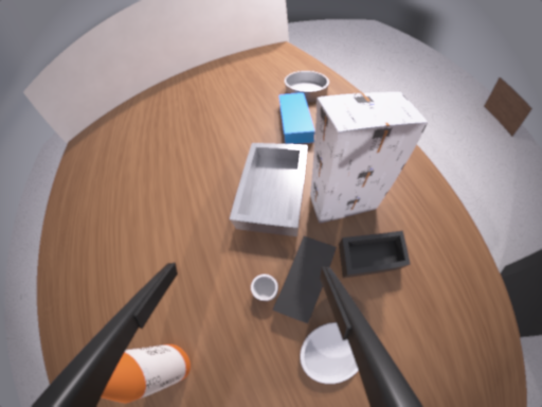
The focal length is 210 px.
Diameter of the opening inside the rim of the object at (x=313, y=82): 9.7 cm
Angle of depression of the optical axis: 61 deg
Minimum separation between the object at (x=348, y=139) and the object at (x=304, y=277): 3.4 cm
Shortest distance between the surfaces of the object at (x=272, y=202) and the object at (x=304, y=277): 1.1 cm
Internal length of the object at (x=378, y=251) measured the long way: 7.5 cm
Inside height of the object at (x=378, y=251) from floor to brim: 2.2 cm
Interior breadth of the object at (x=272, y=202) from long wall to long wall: 7.2 cm
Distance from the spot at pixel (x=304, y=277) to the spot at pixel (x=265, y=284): 5.6 cm
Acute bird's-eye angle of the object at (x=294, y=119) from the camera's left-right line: 87 deg
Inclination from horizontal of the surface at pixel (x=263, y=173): 0 deg
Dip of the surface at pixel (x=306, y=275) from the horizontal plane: 0 deg
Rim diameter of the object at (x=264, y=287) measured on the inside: 2.8 cm
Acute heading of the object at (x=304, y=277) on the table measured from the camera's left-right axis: 66 deg
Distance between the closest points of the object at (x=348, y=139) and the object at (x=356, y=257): 3.6 cm
